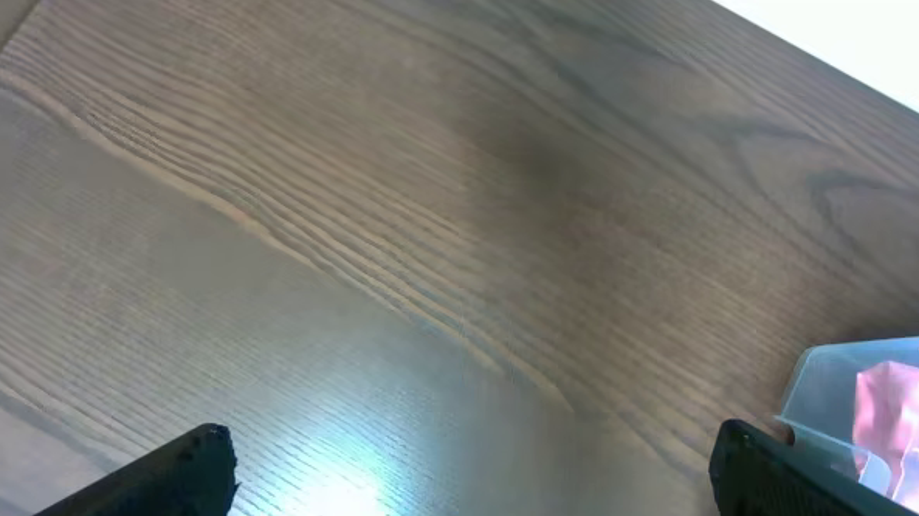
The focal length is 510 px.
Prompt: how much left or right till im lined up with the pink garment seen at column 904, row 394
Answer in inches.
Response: right: 11.2

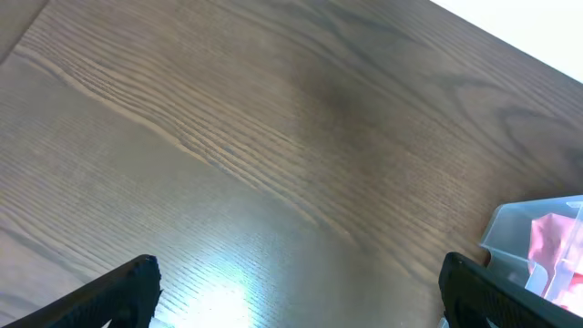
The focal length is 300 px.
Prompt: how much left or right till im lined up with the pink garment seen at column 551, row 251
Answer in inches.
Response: right: 11.0

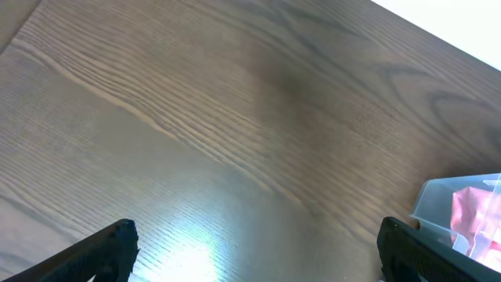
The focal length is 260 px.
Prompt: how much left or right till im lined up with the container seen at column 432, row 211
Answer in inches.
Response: right: 10.3

